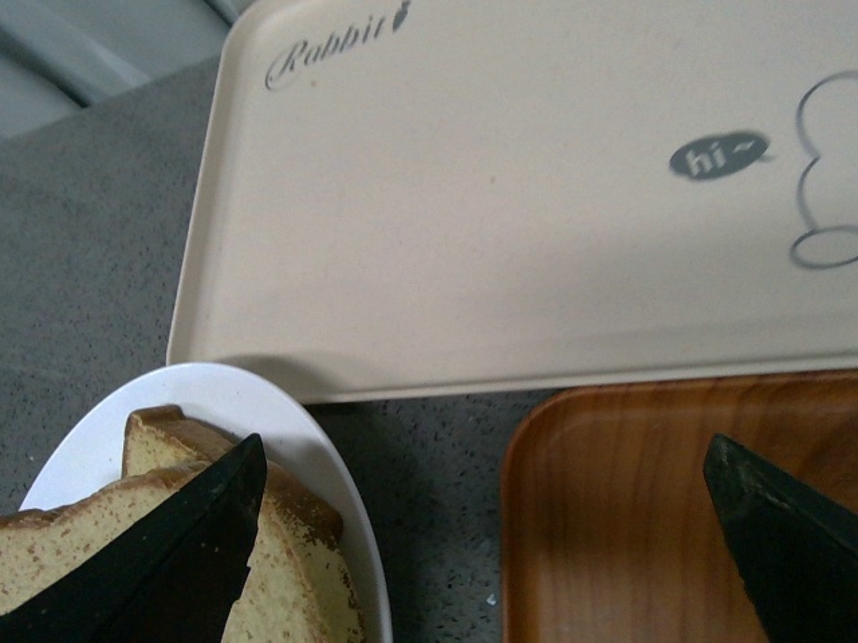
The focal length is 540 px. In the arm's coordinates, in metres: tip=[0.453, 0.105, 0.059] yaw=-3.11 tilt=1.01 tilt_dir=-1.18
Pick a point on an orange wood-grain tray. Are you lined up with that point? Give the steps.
Orange wood-grain tray: at (614, 556)
Where the gripper would land if it went straight down: (587, 492)
Error right in the picture ≈ 0.006 m
Error up in the picture ≈ -0.019 m
Picture right, in the arm's axes = (cos(yaw), sin(yaw)) = (cos(-3.11), sin(-3.11)) = (-1.000, -0.032)
Picture up, in the arm's axes = (-sin(yaw), cos(yaw)) = (0.032, -1.000)
Move = error right * picture right + error up * picture up = 0.006 * (-1.000, -0.032) + (-0.019) * (0.032, -1.000) = (-0.007, 0.019) m
Goal = tip + move = (0.453, 0.105) + (-0.007, 0.019) = (0.446, 0.124) m
Distance to move = sqrt((-0.007)^2 + 0.019^2) = 0.02025 m
Lined up (within 0.02 m)? 0.02025 >= 0.02, so no
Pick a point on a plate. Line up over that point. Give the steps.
Plate: at (224, 395)
Where the gripper would land if it went straight down: (587, 492)
Error right in the picture ≈ -0.139 m
Error up in the picture ≈ 0.039 m
Picture right, in the arm's axes = (cos(yaw), sin(yaw)) = (cos(-3.11), sin(-3.11)) = (-1.000, -0.032)
Picture up, in the arm's axes = (-sin(yaw), cos(yaw)) = (0.032, -1.000)
Move = error right * picture right + error up * picture up = -0.139 * (-1.000, -0.032) + 0.039 * (0.032, -1.000) = (0.140, -0.035) m
Goal = tip + move = (0.453, 0.105) + (0.140, -0.035) = (0.593, 0.070) m
Distance to move = sqrt(0.140^2 + (-0.035)^2) = 0.144 m
Lined up before the move (within 0.02 m)? 0.144 >= 0.02, so no
